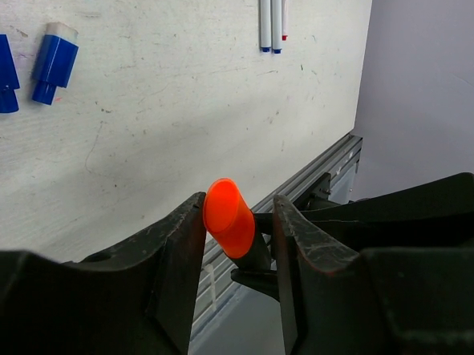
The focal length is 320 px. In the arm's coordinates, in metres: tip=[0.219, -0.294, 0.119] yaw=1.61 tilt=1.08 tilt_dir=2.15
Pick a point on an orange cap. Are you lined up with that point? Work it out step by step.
Orange cap: pixel (228, 220)
Spot straight below the gripper: (103, 156)
Gap right in the picture ≈ -0.018 m (measured parallel to the ground, though from here the point appears right of the landing spot)
Gap up in the picture ≈ 0.001 m
Picture right, in the arm's axes = (cos(yaw), sin(yaw)) = (cos(1.61), sin(1.61)) = (-0.039, 0.999)
Picture up, in the arm's axes = (-sin(yaw), cos(yaw)) = (-0.999, -0.039)
Move = gap right × picture right + gap up × picture up = -0.018 × (-0.039, 0.999) + 0.001 × (-0.999, -0.039) = (0.000, -0.018) m
Goal = tip + move = (0.219, -0.294) + (0.000, -0.018) = (0.219, -0.312) m
Length of the move = √(0.000² + (-0.018)²) = 0.018 m
Lined up (within 0.02 m)? 0.018 < 0.02, so yes
